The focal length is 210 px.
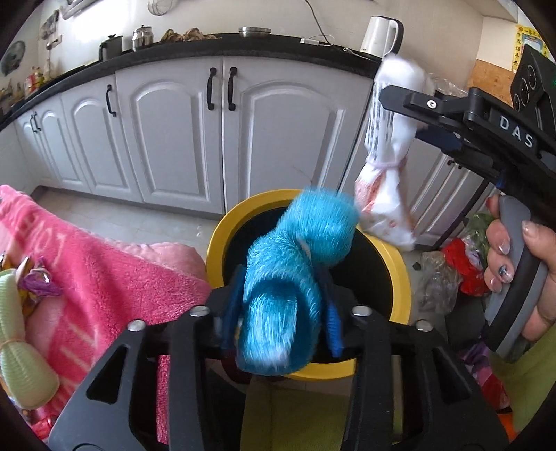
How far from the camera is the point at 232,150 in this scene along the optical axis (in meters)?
0.626

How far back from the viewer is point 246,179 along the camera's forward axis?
70.7 centimetres

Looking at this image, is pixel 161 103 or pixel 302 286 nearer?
pixel 302 286

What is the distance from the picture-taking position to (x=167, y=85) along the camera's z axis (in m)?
0.467

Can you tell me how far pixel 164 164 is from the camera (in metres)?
0.683

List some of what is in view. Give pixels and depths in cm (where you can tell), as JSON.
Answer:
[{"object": "kettle", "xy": [379, 35]}, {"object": "yellow-rimmed bin", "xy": [400, 264], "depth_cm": 27.2}, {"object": "pink towel", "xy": [104, 271], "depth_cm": 14.8}]

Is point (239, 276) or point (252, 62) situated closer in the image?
point (239, 276)

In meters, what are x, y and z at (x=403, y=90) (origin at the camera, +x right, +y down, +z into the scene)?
(0.079, -0.081, 0.098)

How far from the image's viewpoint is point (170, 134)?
1.937 ft

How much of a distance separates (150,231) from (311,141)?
2.559 ft

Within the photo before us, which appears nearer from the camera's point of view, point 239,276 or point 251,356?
point 251,356

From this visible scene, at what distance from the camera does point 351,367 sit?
0.537 feet

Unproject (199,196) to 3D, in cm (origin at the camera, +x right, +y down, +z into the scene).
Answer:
(-30.3, -9.2, 78.5)

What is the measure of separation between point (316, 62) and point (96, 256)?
0.558m

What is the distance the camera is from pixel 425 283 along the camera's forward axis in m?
0.728

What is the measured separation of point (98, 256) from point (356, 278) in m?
0.371

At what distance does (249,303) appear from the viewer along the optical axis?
9.0 centimetres

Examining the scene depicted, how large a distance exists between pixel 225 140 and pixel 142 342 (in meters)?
0.627
